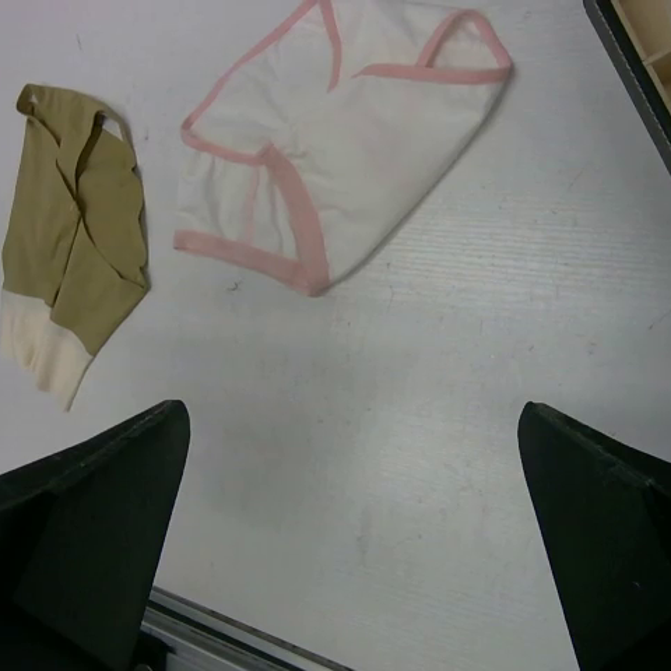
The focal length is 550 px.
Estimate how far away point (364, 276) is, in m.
0.409
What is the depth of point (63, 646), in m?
0.086
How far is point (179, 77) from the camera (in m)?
0.476
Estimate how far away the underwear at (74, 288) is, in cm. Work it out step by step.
True size ≈ 30.5 cm
Opposite edges: (70, 406), (82, 94)
Size in the image = √((82 - 70)² + (406 - 94)²) = 312 px
Distance = focal length × true size / size in the image = 550 × 30.5 / 312 = 53.8 cm
